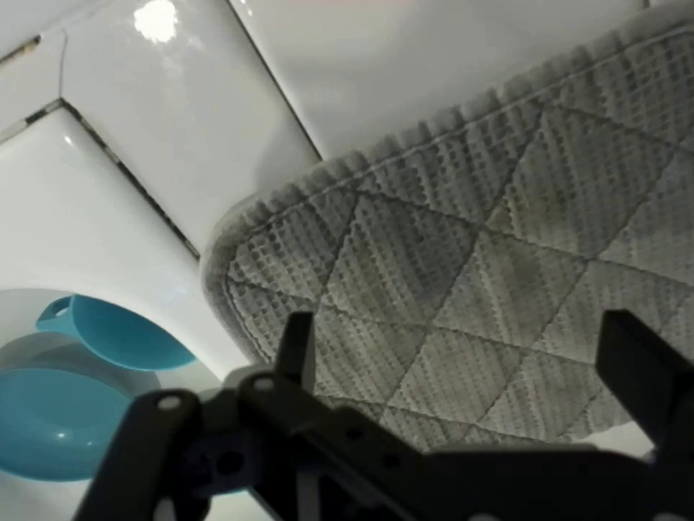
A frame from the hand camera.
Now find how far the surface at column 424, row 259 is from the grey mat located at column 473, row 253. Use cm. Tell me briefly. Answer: Around 1.8 centimeters.
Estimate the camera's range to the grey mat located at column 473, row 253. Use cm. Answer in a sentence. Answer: It's about 19.1 centimeters away.
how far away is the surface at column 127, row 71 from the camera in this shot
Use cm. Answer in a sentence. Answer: I'd estimate 15.6 centimeters.
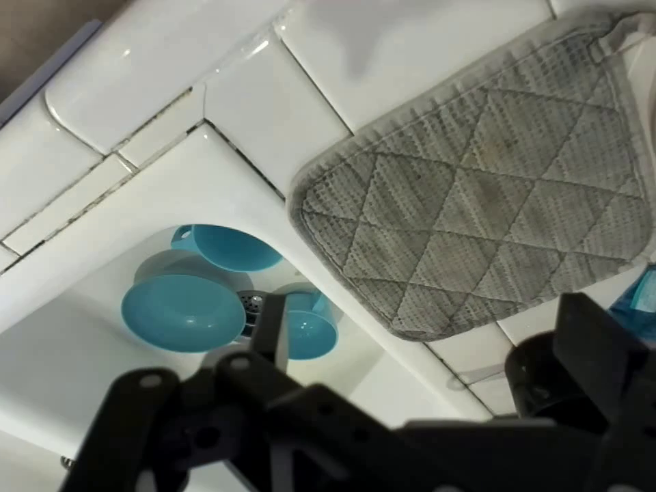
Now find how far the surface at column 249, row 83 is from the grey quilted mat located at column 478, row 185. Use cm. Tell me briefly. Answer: Around 13.8 centimeters.
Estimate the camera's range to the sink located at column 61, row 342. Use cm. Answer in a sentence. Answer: It's about 56.5 centimeters away.
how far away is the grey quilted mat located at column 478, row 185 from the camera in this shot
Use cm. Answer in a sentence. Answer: I'd estimate 28.6 centimeters.
